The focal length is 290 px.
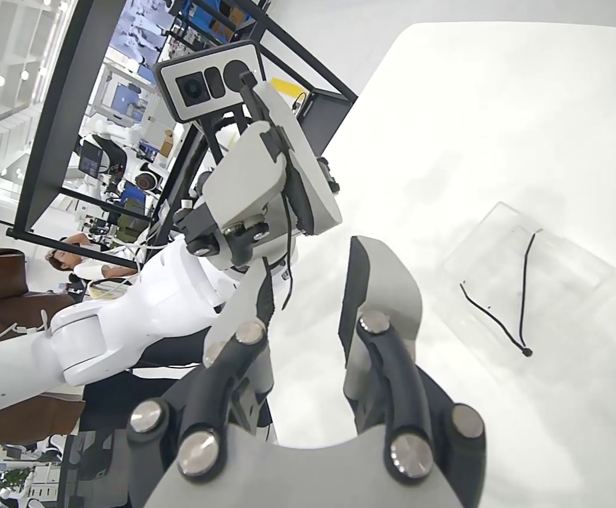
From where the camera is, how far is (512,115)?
26.5cm

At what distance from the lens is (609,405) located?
0.169 metres

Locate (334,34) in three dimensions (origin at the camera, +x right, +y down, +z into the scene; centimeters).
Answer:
(18.0, -152.9, 191.1)

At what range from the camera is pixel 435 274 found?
11.47 inches

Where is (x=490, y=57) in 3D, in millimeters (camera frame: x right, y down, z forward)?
(207, -222, 299)

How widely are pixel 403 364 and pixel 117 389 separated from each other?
96.8 centimetres

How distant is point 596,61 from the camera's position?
0.704 feet

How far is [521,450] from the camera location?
7.86 inches

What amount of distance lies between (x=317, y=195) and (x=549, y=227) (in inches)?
8.79

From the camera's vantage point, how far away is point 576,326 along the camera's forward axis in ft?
0.634

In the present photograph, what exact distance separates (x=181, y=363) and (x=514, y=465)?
86.5 cm

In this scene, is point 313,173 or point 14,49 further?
point 14,49

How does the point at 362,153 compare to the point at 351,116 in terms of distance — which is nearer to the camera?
the point at 362,153

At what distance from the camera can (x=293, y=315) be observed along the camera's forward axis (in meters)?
0.460

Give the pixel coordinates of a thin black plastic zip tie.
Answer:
(288,265)

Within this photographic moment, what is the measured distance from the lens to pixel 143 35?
9.739 ft

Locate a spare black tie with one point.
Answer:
(524,294)

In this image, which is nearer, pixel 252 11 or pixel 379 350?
pixel 379 350

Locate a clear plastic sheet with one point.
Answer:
(575, 269)

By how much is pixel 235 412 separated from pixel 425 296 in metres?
0.261
